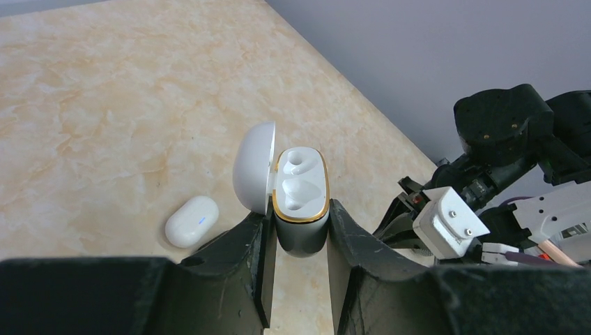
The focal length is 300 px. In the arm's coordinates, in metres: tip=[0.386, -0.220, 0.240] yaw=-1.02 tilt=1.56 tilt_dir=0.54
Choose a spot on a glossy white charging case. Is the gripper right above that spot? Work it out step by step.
Glossy white charging case: at (294, 183)
Going straight down, the gripper lands at: (300, 206)
Offset right in the picture ≈ -0.018 m
Offset up in the picture ≈ -0.008 m (measured in the arm's xy plane; from this camera angle, the point appears above the landing spot)
Picture right, in the arm's axes = (cos(yaw), sin(yaw)) = (cos(-1.02), sin(-1.02)) = (0.523, -0.852)
Picture up, in the arm's axes = (-sin(yaw), cos(yaw)) = (0.852, 0.523)
Move = offset right * picture right + offset up * picture up = -0.018 * (0.523, -0.852) + (-0.008) * (0.852, 0.523) = (-0.016, 0.011) m
Goal = tip + move = (0.386, -0.220) + (-0.016, 0.011) = (0.370, -0.209) m
Length of the move = sqrt((-0.016)^2 + 0.011^2) = 0.019 m
Lined up (within 0.02 m)? 0.019 < 0.02, so yes
